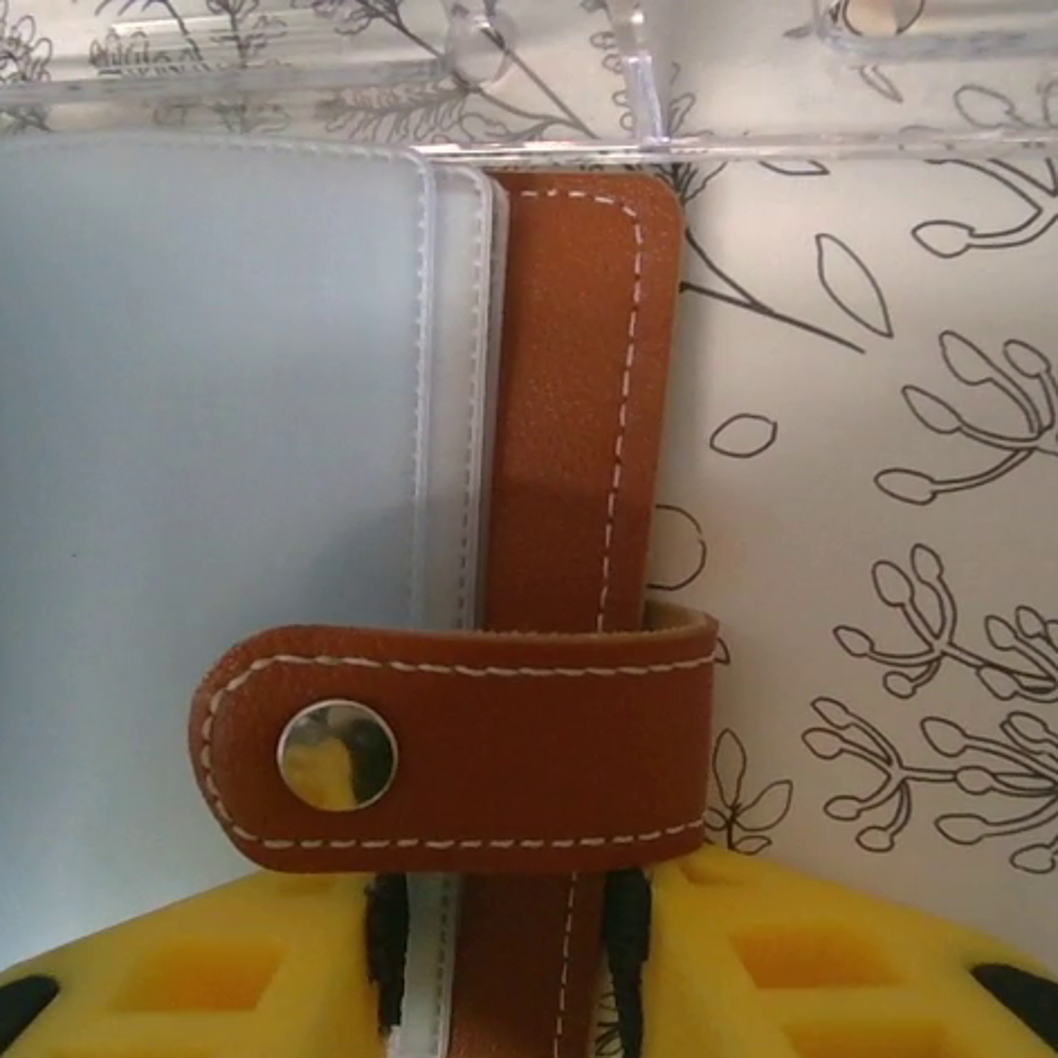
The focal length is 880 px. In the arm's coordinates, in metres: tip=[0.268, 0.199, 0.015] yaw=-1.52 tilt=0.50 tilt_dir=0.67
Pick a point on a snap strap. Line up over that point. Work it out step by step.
Snap strap: at (448, 753)
Spot straight below the gripper: (507, 872)
Error right in the image ≈ 0.003 m
Error up in the image ≈ 0.020 m
Image right, in the arm's axes = (cos(yaw), sin(yaw)) = (cos(-1.52), sin(-1.52)) = (0.051, -0.999)
Image up, in the arm's axes = (-sin(yaw), cos(yaw)) = (0.999, 0.051)
Move = error right × image right + error up × image up = 0.003 × (0.051, -0.999) + 0.020 × (0.999, 0.051) = (0.020, -0.002) m
Goal = tip + move = (0.268, 0.199) + (0.020, -0.002) = (0.288, 0.197) m
Length of the move = √(0.020² + (-0.002)²) = 0.02010 m
Lined up already (within 0.02 m)? 0.02010 ≥ 0.02, so no
